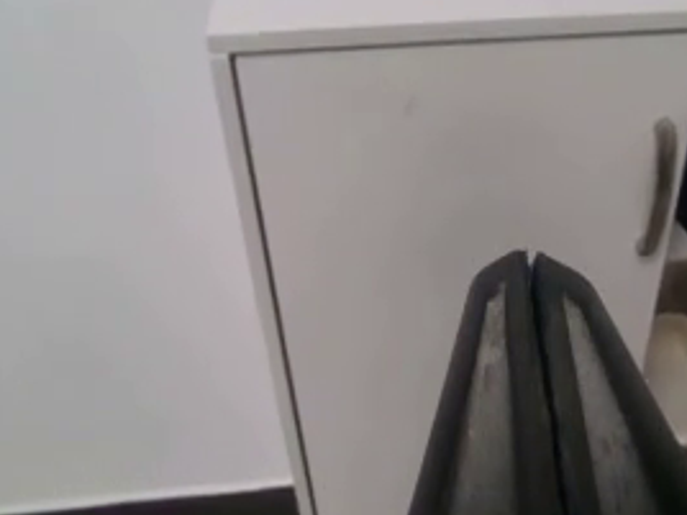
Does the point at (x=644, y=55) sit beyond the 70cm mark from the camera? Answer yes or no.

No.

Please compute the straight-line distance between the point at (x=542, y=78) and the point at (x=337, y=172). Answer in cm. Tell me briefly.

Best guess: 10.9cm.

How far is the point at (x=16, y=131) from me, looking through this camera in cm? Tell me briefly.

About 69.4cm from the camera.

